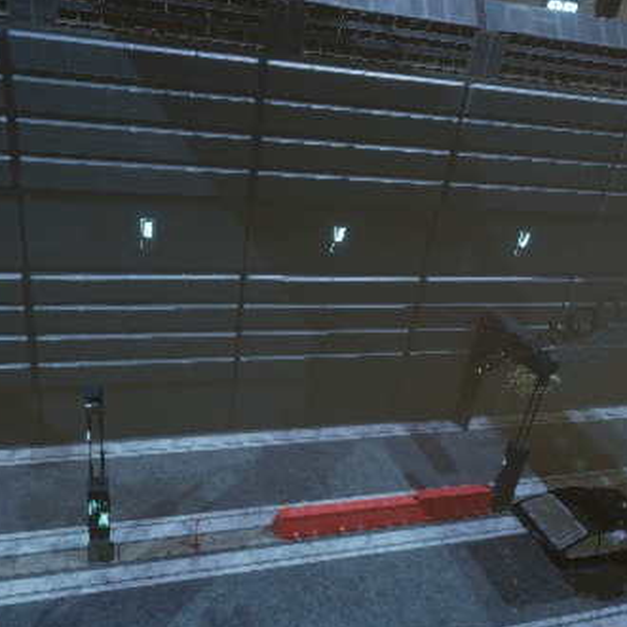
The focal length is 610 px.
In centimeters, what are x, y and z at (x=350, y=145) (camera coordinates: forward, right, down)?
(1734, 104, -471)

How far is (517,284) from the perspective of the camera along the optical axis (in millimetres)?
21301

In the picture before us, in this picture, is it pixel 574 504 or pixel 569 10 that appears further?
pixel 569 10

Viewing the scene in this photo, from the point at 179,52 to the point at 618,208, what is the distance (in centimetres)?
1519

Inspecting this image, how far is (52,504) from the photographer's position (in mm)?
16933

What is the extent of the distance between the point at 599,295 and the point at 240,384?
13574 millimetres

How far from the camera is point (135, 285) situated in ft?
57.0

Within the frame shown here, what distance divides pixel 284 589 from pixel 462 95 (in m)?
14.4

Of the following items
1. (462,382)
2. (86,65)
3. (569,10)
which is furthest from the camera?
(462,382)

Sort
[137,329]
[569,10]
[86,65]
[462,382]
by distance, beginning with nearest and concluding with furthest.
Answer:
[86,65] → [137,329] → [569,10] → [462,382]

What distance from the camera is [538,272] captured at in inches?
851

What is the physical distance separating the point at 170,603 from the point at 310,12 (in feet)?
50.4

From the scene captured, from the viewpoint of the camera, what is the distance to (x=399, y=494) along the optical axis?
19.3m

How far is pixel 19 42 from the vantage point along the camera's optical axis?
1396 centimetres

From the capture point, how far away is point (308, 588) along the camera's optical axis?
51.2 ft

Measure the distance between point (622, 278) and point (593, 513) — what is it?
33.6 ft

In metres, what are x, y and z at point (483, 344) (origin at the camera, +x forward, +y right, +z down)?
(21.27, 5.92, 1.13)

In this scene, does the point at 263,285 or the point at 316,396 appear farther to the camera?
the point at 316,396

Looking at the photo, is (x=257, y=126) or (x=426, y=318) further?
(x=426, y=318)

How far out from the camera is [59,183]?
15.5 metres

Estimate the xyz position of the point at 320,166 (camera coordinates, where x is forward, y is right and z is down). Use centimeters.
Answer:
(1732, 18, -413)

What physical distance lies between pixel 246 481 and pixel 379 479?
14.3ft

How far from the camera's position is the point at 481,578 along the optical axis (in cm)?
1667
